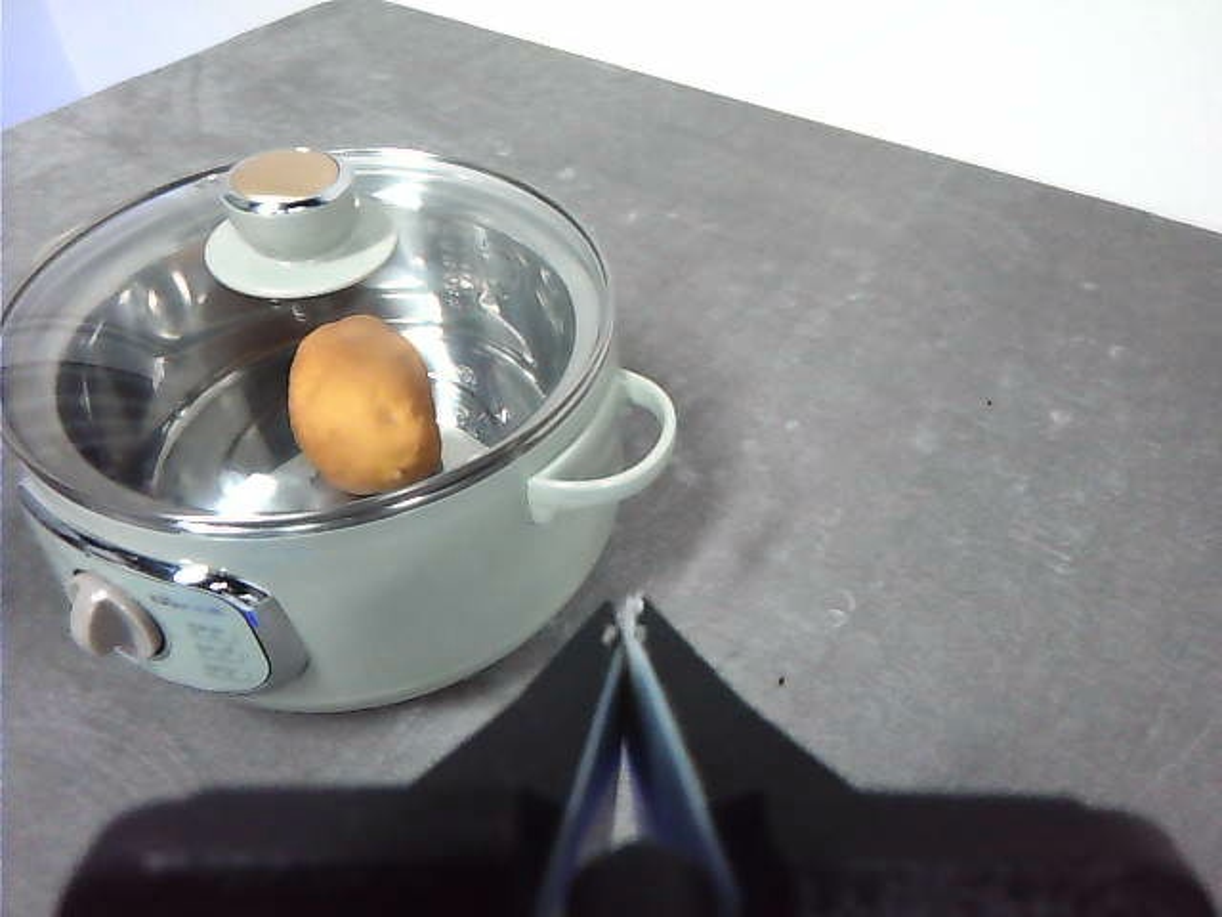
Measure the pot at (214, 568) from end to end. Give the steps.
True size ~ 22.5 cm
Opposite edges: (36, 536), (611, 321)
Apparent size = sqrt((611 - 36)**2 + (536 - 321)**2) = 614 px
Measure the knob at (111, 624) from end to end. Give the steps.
True size ~ 3.3 cm
Opposite edges: (71, 600), (157, 652)
Apparent size = sqrt((157 - 71)**2 + (652 - 600)**2) = 100 px
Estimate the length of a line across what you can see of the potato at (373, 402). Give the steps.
True size ~ 5.9 cm
Opposite edges: (291, 419), (430, 391)
Apparent size = sqrt((430 - 291)**2 + (419 - 391)**2) = 142 px
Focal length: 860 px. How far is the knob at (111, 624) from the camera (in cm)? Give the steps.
Depth = focal length * true size / apparent size = 860 * 3.3 / 100 = 28.4 cm
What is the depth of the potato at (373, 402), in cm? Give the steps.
Depth = focal length * true size / apparent size = 860 * 5.9 / 142 = 35.7 cm
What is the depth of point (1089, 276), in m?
0.61
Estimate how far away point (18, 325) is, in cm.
33.8
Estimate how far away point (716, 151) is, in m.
0.73
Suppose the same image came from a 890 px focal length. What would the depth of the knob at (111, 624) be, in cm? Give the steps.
Depth = focal length * true size / apparent size = 890 * 3.3 / 100 = 29.4 cm
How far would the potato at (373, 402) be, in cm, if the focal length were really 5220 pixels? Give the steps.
Depth = focal length * true size / apparent size = 5220 * 5.9 / 142 = 216.9 cm
